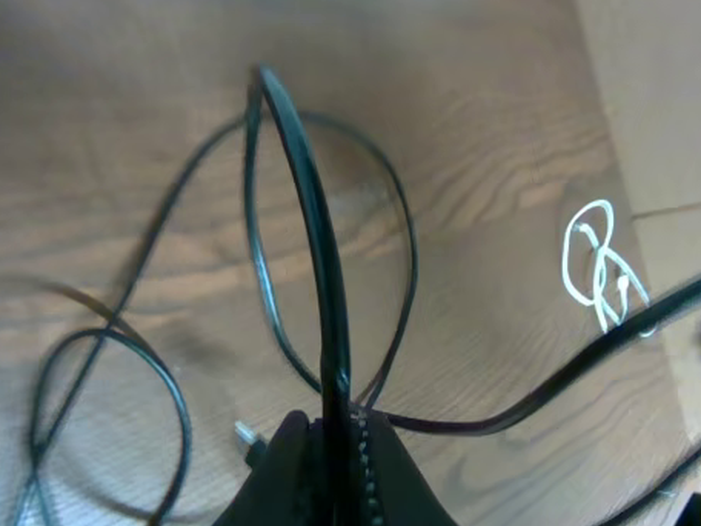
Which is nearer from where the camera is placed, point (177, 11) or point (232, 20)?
point (177, 11)

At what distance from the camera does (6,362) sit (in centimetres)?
22.5

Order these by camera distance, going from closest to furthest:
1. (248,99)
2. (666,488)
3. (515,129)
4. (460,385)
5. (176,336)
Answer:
(176,336)
(248,99)
(460,385)
(515,129)
(666,488)

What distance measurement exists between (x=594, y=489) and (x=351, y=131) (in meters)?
0.455

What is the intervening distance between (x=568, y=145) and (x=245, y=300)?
0.476 metres

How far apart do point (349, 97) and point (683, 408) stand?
0.661m

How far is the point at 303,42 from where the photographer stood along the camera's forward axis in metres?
0.369

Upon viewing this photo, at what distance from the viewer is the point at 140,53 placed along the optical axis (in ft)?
0.946

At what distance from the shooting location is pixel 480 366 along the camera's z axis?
1.452ft

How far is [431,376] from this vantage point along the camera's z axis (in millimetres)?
401

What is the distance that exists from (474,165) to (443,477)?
280 mm

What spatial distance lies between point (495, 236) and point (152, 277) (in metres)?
0.329

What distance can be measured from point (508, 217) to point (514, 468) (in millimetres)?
237

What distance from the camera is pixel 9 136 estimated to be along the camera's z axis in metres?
0.240

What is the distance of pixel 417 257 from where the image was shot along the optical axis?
41.1 cm

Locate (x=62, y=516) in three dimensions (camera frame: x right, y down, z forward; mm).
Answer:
(-137, 120, 231)

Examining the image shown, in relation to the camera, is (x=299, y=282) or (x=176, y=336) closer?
(x=176, y=336)

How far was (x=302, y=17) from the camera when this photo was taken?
37.1cm

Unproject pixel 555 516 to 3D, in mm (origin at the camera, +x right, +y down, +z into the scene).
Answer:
(198, 244, 483)

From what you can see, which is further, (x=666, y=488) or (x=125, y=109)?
(x=666, y=488)

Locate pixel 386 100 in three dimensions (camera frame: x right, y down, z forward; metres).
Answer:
(0.030, -0.135, 0.416)

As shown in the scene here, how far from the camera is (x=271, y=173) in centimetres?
33.4

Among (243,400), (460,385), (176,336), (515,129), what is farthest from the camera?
(515,129)
